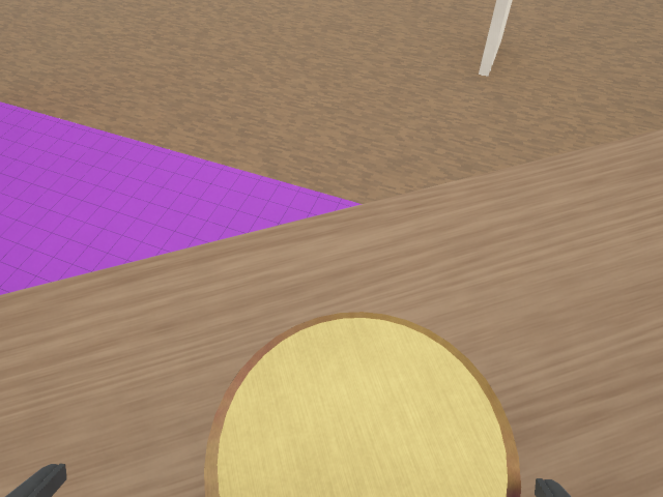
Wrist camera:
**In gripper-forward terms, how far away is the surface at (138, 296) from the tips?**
15.5 cm forward.

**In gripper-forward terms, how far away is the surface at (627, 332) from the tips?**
13.8 cm forward.

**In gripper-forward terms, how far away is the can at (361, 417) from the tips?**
0.7 cm forward.

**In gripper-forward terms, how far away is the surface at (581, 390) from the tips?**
11.6 cm forward.

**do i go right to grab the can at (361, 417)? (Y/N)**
Y.

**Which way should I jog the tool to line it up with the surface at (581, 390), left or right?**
Right.

